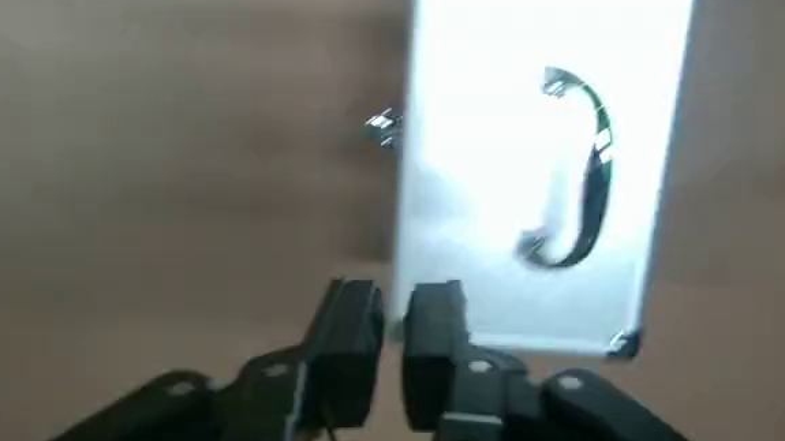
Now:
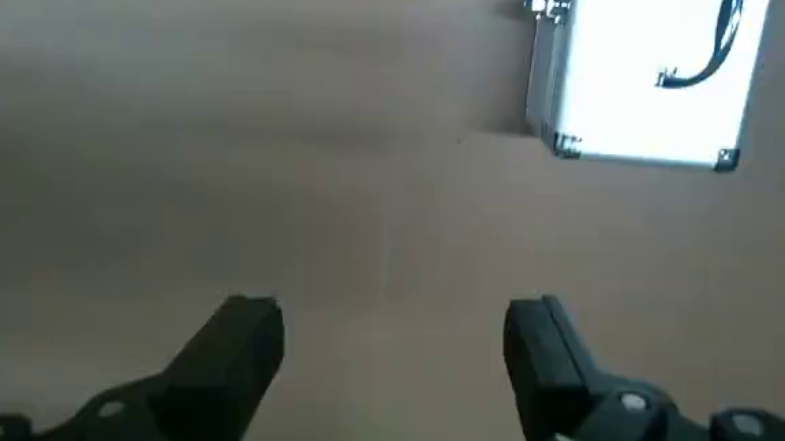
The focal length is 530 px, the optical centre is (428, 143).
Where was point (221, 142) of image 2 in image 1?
[15, 280]
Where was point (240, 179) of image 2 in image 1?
[41, 324]
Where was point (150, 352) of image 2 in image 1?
out of view
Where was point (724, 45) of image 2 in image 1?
[600, 207]
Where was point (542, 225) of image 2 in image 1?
hidden
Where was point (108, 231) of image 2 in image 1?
out of view
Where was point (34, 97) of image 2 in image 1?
out of view
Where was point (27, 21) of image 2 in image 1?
out of view
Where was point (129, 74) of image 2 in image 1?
out of view
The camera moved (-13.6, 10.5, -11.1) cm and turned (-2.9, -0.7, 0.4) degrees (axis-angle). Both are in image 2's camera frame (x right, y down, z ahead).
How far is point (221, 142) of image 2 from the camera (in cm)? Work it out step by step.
Same point in image 1: (15, 280)
Lens distortion: small
With the camera's turn undone = (15, 280) rotated by (2.9, 0.7, -0.4) degrees = (31, 253)
Parallax in x = 31 - 221 = -190 px
Pixels from centre = 31 - 428 = -397 px
Depth = (focal length * move right - pixels from centre * move ahead) / parallax = (530 * (-13.6) - (-397) * (-11.1)) / (-190) = (-7208 - 4406.7) / (-190) = -11614.7 / (-190) = 61.1 cm
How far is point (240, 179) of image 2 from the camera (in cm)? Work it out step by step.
Same point in image 1: (41, 324)
Lens distortion: small
With the camera's turn undone = (41, 324) rotated by (2.9, 0.7, -0.4) degrees = (58, 296)
Parallax in x = 58 - 240 = -182 px
Pixels from centre = 58 - 428 = -370 px
Depth = (focal length * move right - pixels from centre * move ahead) / parallax = (530 * (-13.6) - (-370) * (-11.1)) / (-182) = (-7208 - 4107) / (-182) = -11315 / (-182) = 62.2 cm
